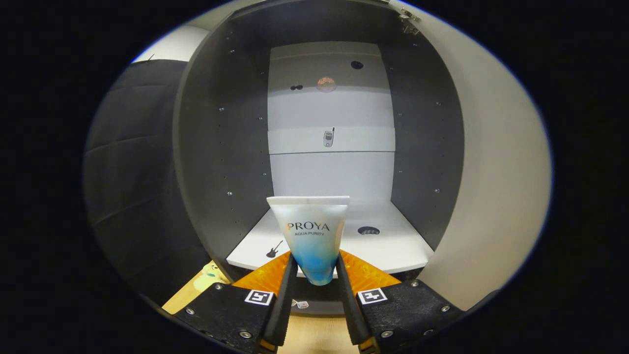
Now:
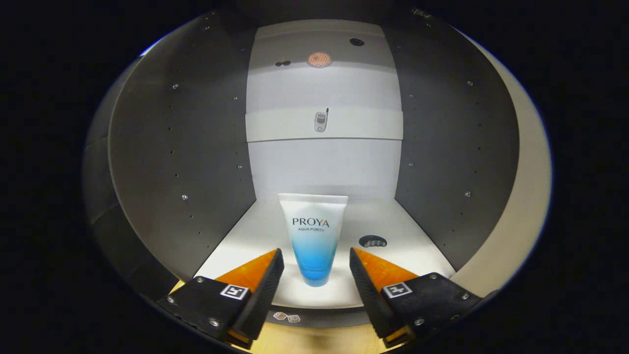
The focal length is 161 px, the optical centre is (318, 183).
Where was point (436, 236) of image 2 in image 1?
[419, 226]
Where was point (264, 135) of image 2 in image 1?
[283, 149]
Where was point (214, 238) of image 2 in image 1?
[245, 228]
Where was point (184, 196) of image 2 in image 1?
[229, 193]
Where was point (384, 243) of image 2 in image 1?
[377, 232]
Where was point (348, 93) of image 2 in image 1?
[350, 114]
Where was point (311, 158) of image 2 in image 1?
[321, 167]
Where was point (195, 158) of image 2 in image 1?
[234, 166]
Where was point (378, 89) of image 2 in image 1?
[374, 110]
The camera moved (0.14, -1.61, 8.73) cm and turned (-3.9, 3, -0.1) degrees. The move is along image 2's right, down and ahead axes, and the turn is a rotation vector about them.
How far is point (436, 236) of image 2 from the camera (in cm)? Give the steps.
Match in image 1: (419, 226)
Lens distortion: too large to triangulate
Depth by eye ≈ 18.3 cm
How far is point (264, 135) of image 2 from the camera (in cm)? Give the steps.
Match in image 1: (283, 149)
Lens distortion: too large to triangulate
Depth by eye ≈ 33.0 cm
